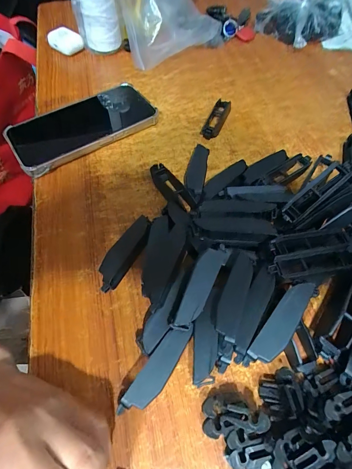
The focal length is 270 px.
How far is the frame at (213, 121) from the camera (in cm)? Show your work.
Edge pixels: (227, 101), (206, 139)
Actual size: about 5.5 cm
Apparent size = sqrt((227 - 206)^2 + (139 - 101)^2) = 43 px
Depth = focal length * actual size / apparent size = 270 * 5.5 / 43 = 34.5 cm
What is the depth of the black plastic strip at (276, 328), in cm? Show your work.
Edge pixels: (310, 282), (259, 360)
Actual size: about 6.4 cm
Apparent size = sqrt((310 - 259)^2 + (360 - 282)^2) = 93 px
Depth = focal length * actual size / apparent size = 270 * 6.4 / 93 = 18.6 cm
